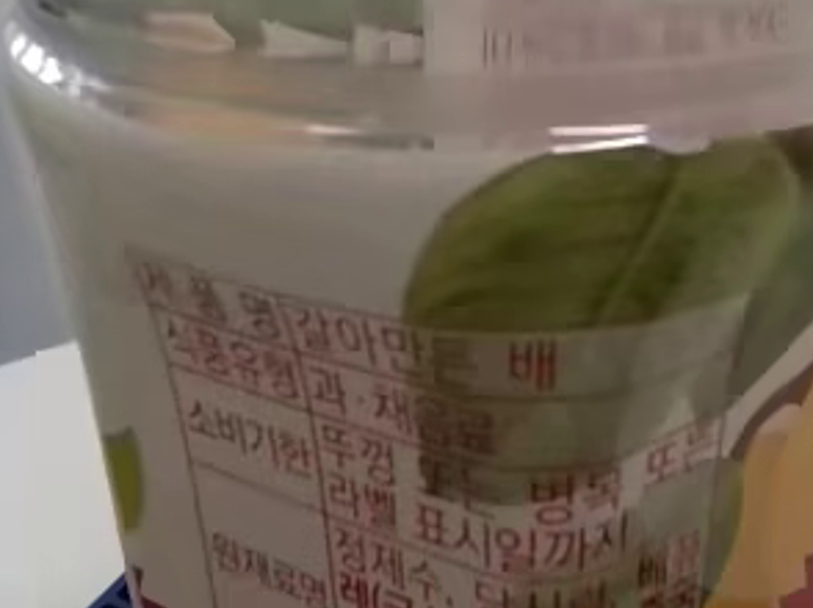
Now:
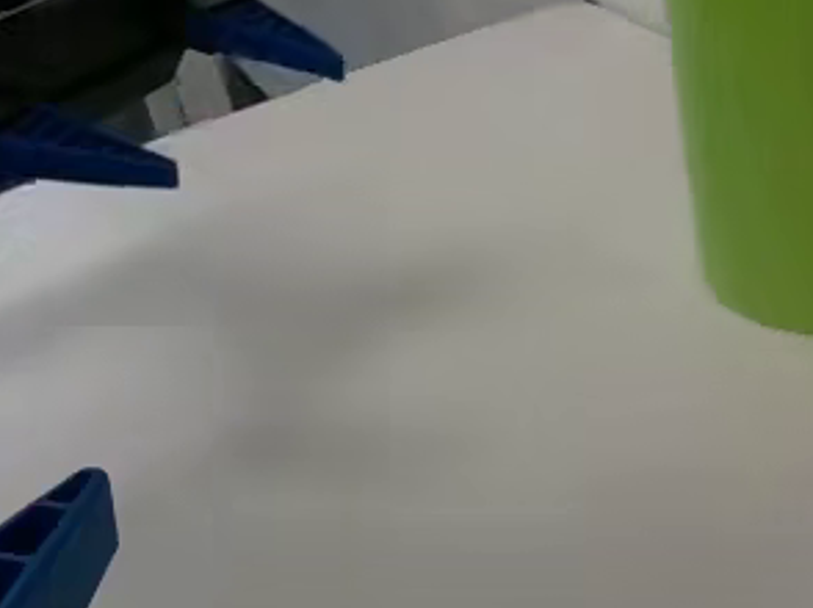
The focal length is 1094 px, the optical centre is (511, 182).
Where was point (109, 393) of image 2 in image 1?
out of view
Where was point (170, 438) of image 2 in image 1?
out of view
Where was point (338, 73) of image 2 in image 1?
out of view
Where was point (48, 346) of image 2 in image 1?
out of view
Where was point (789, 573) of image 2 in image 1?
out of view
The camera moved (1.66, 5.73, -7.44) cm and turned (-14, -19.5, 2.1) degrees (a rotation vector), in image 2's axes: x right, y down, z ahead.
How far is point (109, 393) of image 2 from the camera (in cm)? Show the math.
Match in image 1: out of view, so can't triangulate
Depth by eye ≈ 62.8 cm
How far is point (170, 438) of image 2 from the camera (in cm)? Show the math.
Match in image 1: out of view, so can't triangulate
Depth by eye ≈ 58.2 cm
